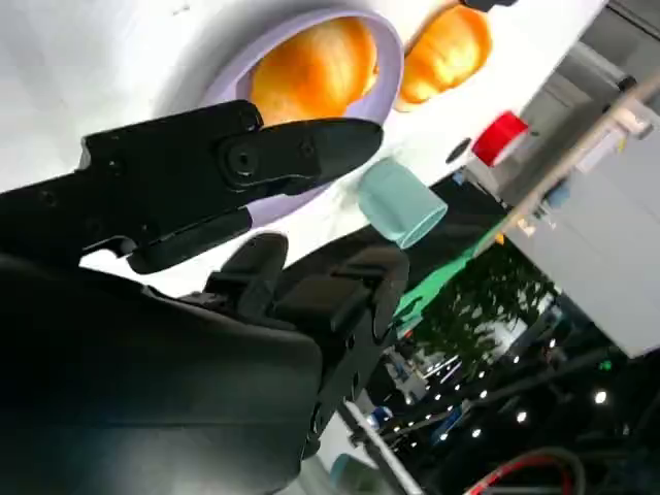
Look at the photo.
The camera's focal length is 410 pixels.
Input: I want to know how far the plate near [383, 45] is from the camera.
Output: 28.9cm from the camera.
Input: How far does the spot at [618, 221] lie from the point of view of this shot?
Output: The depth is 210.9cm.
Input: 10cm: is the bread near [315, 67] farther than that from the camera?
Output: yes
Input: Is the spot at [163, 70] nearer to the point the photo was taken from than the spot at [130, 22]?
Output: no
Input: depth check: the spot at [534, 215] beyond the spot at [184, 284]?
Output: yes
Input: The spot at [191, 65] or the spot at [578, 411], which one's closer?
Output: The spot at [191, 65] sits closer.
Input: In the actual world, the bread near [315, 67] is how far from the plate near [383, 45]?
Output: The distance is about 8.6cm.
